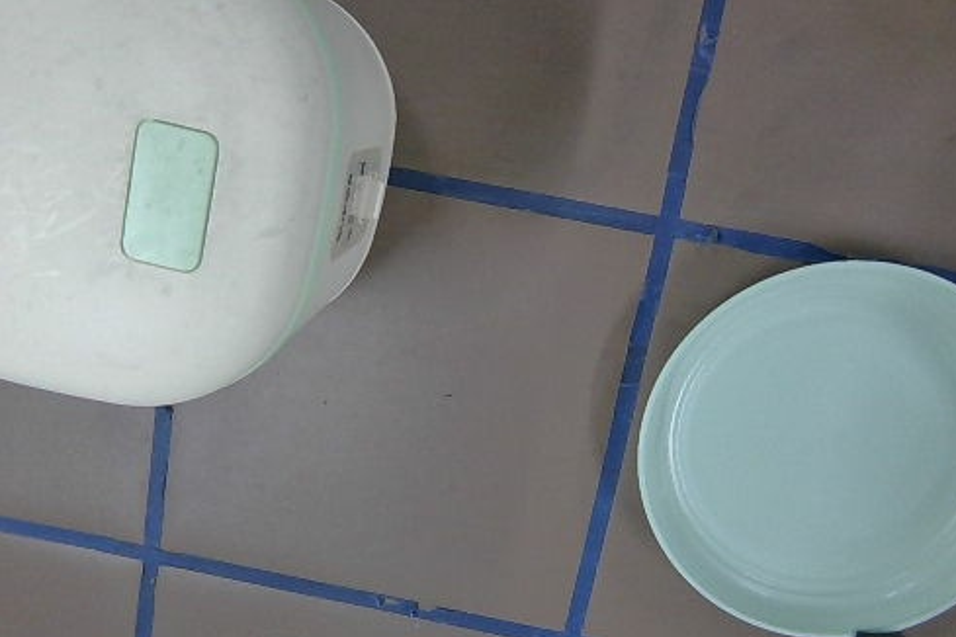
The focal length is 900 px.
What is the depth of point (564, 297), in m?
0.47
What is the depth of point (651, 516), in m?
0.46
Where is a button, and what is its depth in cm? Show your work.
Position in the image: (174, 157)
Opposite edges: (158, 265), (179, 128)
Size in pixels = sqrt((179 - 158)^2 + (265 - 128)^2) = 139 px
True size: about 4.4 cm
Distance = focal length * true size / size in pixels = 900 * 4.4 / 139 = 28.5 cm
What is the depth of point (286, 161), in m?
0.29
